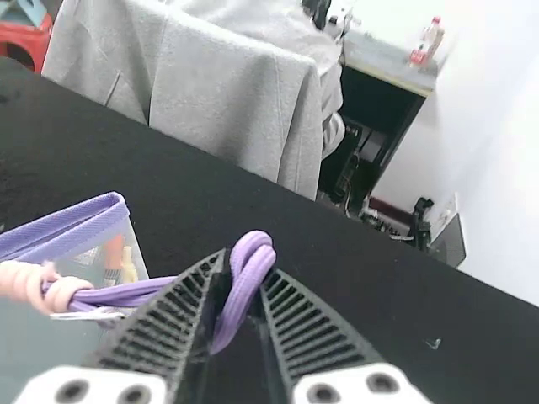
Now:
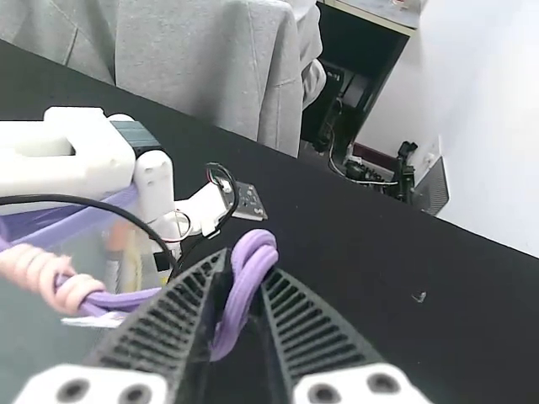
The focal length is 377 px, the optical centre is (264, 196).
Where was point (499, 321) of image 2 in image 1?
[516, 373]
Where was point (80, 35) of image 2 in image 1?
[121, 80]
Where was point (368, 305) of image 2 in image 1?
[382, 347]
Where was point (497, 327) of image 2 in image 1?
[514, 379]
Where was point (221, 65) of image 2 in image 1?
[248, 111]
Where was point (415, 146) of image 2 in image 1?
[431, 203]
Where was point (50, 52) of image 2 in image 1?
[92, 94]
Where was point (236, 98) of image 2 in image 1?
[259, 143]
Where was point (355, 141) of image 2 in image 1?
[371, 195]
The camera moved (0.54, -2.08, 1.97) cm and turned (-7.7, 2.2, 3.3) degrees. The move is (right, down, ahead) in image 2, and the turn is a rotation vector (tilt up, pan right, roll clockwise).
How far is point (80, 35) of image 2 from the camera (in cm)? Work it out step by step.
Same point in image 1: (121, 80)
Lens distortion: small
Without the rotation = (121, 80) rotated by (7.7, -2.2, -3.3) degrees = (88, 29)
Shift in x = 88 − 80 = 8 px, too small to triangulate
Depth ≈ 66.2 cm
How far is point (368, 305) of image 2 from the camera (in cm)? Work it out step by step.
Same point in image 1: (382, 347)
Lens distortion: small
Without the rotation = (382, 347) rotated by (7.7, -2.2, -3.3) degrees = (368, 283)
Shift in y = 283 − 305 = -22 px
Pixels from centre = 283 − 196 = 87 px
Depth = (focal length × move down − pixels from centre × move ahead) / shift = (377 × (-2.08) − 87 × 1.97) / (-22) = (-784.16 − 171.39) / (-22) = -955.55 / (-22) = 43.4 cm
